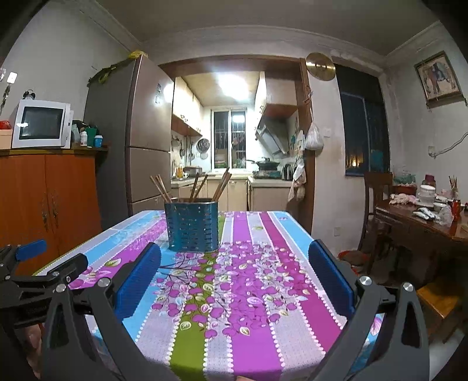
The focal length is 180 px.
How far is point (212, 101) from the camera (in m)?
3.33
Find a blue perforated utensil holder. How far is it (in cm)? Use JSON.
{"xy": [192, 226], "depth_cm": 45.8}
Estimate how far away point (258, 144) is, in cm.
366.8
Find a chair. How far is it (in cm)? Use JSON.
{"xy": [377, 188], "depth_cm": 150.4}
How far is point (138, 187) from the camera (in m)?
1.07
